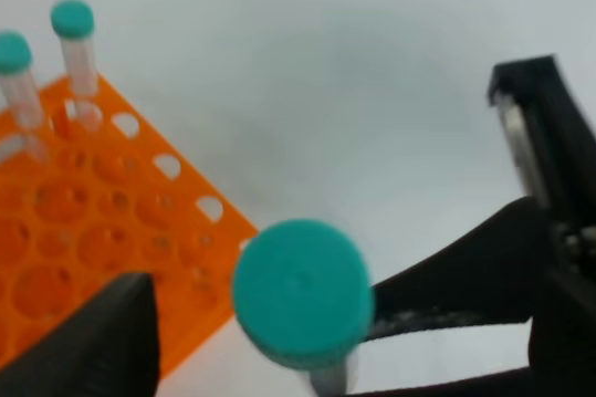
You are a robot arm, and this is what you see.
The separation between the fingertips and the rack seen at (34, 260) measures 0.253 m.
